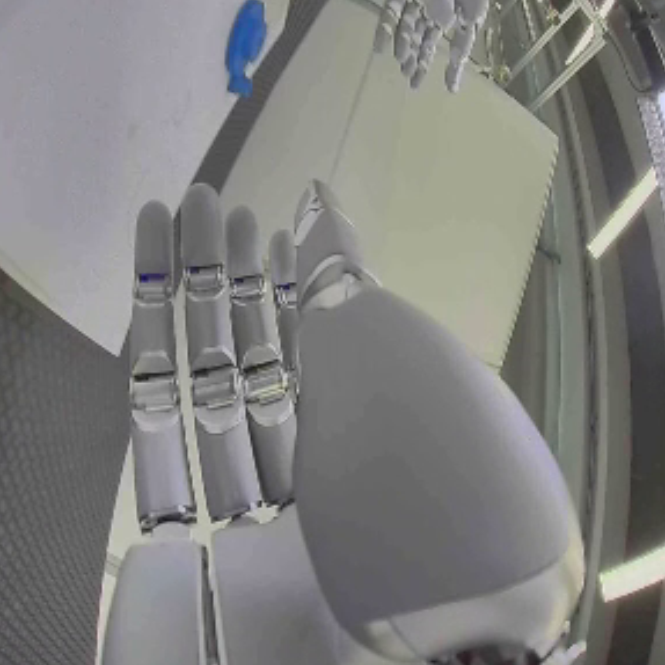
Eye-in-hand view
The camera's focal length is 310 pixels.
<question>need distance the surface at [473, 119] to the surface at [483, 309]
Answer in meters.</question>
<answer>about 0.589 m</answer>
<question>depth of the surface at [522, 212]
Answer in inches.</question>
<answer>about 42.0 in</answer>
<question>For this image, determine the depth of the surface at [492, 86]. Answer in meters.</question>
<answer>about 0.983 m</answer>
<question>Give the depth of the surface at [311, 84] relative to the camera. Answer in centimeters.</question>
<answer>about 88.5 cm</answer>
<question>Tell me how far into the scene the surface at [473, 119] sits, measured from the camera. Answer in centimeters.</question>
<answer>about 98.7 cm</answer>
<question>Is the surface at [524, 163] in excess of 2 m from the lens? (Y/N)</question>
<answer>N</answer>
